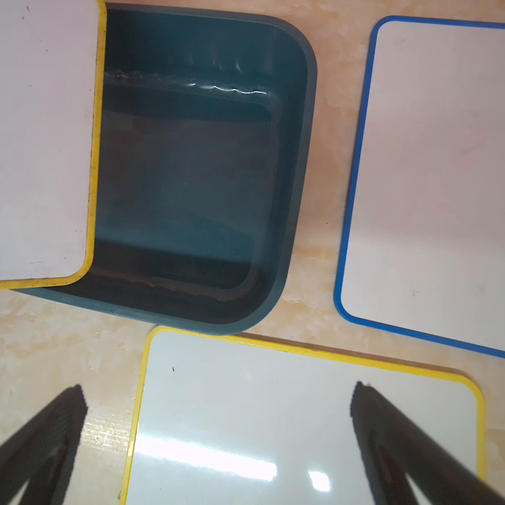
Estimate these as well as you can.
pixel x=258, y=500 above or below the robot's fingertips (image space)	Below.
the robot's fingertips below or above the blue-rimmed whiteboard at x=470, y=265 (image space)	Below.
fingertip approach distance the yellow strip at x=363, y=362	4.9 inches.
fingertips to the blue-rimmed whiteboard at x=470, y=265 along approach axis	6.5 inches.
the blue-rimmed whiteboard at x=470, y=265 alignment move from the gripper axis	Right 9.3 inches; down 1.7 inches.
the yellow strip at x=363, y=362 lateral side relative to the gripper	Right.
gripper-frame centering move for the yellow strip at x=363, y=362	Right 5.3 inches; down 4.4 inches.
